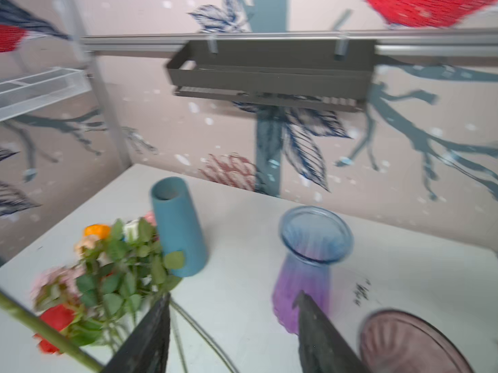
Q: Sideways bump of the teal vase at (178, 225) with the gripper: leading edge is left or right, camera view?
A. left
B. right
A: A
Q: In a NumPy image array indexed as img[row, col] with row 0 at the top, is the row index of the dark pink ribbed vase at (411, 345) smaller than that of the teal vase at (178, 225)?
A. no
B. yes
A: A
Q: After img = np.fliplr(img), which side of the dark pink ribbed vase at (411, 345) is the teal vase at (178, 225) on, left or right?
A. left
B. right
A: B
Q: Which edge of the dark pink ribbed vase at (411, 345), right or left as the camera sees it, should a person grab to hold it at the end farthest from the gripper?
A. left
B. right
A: B
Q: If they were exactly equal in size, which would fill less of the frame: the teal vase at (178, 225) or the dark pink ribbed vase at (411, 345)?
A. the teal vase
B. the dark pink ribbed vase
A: A
